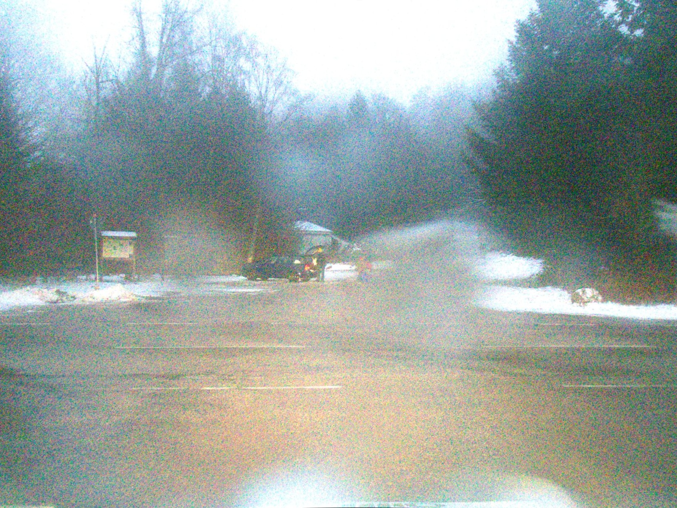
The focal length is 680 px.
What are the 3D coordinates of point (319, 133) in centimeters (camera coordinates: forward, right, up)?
(4055, -115, 678)

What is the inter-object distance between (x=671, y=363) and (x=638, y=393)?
2.40 meters

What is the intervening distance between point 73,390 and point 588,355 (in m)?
7.23

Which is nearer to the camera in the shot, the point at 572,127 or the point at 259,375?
the point at 259,375

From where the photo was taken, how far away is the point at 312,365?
361 inches

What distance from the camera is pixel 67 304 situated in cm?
2003

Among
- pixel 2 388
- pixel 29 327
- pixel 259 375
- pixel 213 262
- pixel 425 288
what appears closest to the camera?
pixel 2 388

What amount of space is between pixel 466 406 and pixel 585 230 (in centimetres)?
3155

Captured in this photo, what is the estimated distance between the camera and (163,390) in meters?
7.53

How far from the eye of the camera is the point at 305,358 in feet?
32.0

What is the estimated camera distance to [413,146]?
67.8 metres

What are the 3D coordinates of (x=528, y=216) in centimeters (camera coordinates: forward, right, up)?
(3468, 973, 181)

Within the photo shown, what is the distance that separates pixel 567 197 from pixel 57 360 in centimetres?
3058

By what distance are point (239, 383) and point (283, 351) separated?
2.30 metres

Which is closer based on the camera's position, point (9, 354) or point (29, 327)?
point (9, 354)

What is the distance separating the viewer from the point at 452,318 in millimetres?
15975

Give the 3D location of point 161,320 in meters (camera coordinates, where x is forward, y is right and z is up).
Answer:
(15.14, -3.89, -1.39)

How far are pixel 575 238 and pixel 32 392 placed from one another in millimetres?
33258

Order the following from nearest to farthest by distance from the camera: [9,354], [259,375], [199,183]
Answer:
[259,375] → [9,354] → [199,183]

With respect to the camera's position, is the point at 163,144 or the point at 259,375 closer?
the point at 259,375

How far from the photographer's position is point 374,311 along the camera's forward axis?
1824cm

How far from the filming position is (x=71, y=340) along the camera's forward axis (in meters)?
11.6

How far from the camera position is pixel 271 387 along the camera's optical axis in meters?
7.78
